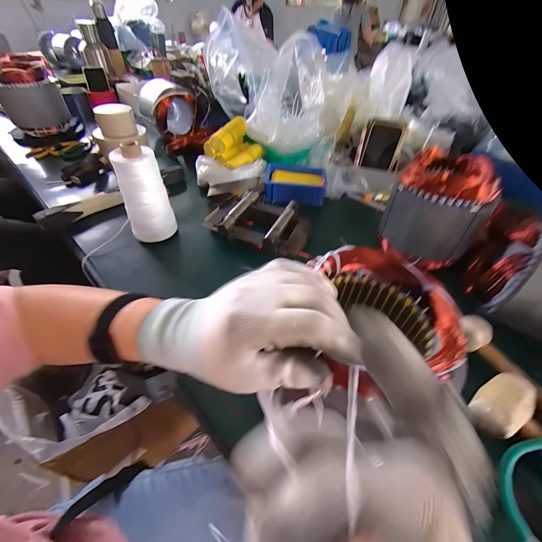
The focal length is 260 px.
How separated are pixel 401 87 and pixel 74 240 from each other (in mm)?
817

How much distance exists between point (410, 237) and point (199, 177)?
498mm

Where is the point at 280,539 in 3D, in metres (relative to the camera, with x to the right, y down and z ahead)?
(0.002, 0.070, 0.069)

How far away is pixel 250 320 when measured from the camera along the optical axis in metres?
0.164

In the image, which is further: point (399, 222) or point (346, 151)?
point (346, 151)

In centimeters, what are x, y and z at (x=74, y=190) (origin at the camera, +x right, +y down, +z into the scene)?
(-50.1, -20.5, 67.2)

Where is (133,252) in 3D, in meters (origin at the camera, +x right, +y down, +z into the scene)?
(-0.265, -0.036, 0.511)

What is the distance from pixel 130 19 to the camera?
1.665 m

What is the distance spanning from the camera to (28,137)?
0.845 m

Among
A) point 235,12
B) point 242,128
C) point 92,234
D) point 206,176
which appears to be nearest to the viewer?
point 92,234

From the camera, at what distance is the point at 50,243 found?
2.864ft

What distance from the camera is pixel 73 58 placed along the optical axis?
4.778 feet

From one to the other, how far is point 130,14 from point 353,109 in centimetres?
186.8

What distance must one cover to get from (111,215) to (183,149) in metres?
0.316

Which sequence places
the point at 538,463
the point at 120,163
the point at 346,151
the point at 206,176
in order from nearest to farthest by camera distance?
the point at 538,463 → the point at 120,163 → the point at 206,176 → the point at 346,151

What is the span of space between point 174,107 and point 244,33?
1.460ft

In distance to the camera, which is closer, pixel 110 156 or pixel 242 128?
pixel 110 156

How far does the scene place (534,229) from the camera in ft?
1.179

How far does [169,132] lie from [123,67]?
0.967 meters

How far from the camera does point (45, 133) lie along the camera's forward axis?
844 millimetres

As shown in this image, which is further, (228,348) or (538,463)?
(538,463)

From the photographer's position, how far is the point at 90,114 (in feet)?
3.494

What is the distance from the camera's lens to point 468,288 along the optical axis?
0.447m
